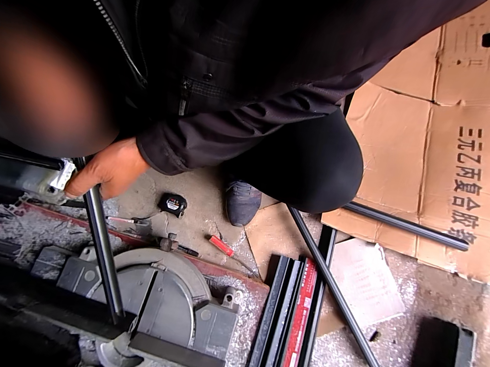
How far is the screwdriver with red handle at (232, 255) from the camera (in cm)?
65.2
